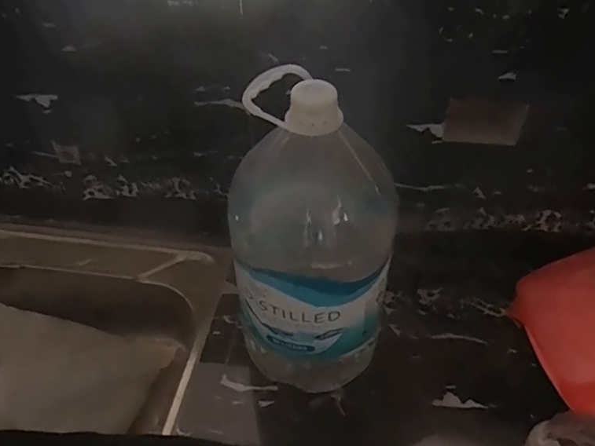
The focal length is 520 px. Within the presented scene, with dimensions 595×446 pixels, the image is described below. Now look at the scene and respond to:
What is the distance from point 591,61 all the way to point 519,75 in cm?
8.2

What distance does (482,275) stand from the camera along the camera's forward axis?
33.54 inches

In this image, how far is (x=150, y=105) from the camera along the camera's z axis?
2.559 feet

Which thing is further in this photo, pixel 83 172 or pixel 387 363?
pixel 83 172

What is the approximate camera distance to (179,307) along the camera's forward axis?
3.215 feet

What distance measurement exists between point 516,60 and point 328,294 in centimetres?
38.0

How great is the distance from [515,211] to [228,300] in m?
0.48

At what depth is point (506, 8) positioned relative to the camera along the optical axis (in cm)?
60.1

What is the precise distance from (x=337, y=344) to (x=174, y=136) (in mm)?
439

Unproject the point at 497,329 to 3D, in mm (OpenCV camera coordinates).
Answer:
(312, 166, 803)

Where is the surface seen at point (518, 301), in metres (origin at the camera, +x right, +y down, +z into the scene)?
(0.351, 0.125, 0.816)

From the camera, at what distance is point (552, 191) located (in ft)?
2.56

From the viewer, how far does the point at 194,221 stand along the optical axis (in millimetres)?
947

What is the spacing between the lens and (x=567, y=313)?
77.4cm

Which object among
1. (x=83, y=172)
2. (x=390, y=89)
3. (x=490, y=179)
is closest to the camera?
(x=390, y=89)

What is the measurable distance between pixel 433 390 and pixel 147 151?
0.59m

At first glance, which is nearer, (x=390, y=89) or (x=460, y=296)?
(x=390, y=89)

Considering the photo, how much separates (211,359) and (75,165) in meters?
0.42

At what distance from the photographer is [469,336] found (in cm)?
79.5

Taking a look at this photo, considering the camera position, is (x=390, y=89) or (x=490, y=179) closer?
(x=390, y=89)

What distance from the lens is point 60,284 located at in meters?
0.99

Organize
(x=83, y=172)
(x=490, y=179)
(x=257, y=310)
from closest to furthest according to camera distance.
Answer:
(x=257, y=310) < (x=490, y=179) < (x=83, y=172)

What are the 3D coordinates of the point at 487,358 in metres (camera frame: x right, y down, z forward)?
(0.284, 0.202, 0.767)
